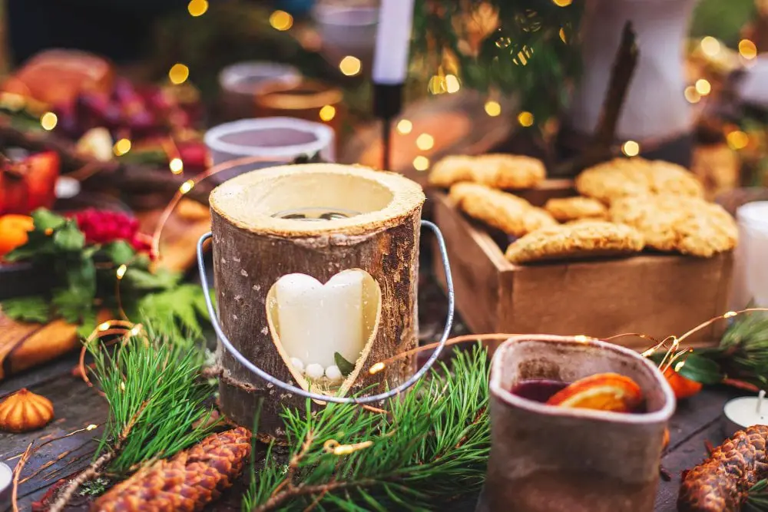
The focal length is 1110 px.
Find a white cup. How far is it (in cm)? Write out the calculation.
Location: (267, 142)
Endpoints: (207, 146), (335, 136)
Size in the image = √((335 − 207)² + (146 − 136)²) = 128 px
True size ≈ 9.1 cm
Depth = focal length × true size ÷ size in the image = 1110 × 9.1 ÷ 128 = 78.9 cm
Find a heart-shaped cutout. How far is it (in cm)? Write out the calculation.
Location: (325, 327)
Endpoints: (316, 401), (332, 276)
Size in the image = √((332 − 316)² + (401 − 276)²) = 126 px
True size ≈ 6.5 cm
Depth = focal length × true size ÷ size in the image = 1110 × 6.5 ÷ 126 = 57.3 cm
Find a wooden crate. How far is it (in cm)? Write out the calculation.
Location: (580, 286)
Endpoints: (435, 265), (725, 309)
Size in the image = √((725 − 435)² + (309 − 265)²) = 293 px
True size ≈ 17.1 cm
Depth = focal length × true size ÷ size in the image = 1110 × 17.1 ÷ 293 = 64.8 cm
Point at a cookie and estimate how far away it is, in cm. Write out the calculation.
Location: (575, 242)
Endpoints: (508, 249), (641, 235)
Size in the image = √((641 − 508)² + (249 − 235)²) = 134 px
True size ≈ 7.5 cm
Depth = focal length × true size ÷ size in the image = 1110 × 7.5 ÷ 134 = 62.1 cm
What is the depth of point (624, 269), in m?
0.634
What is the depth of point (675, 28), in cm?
77.8
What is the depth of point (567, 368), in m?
0.533
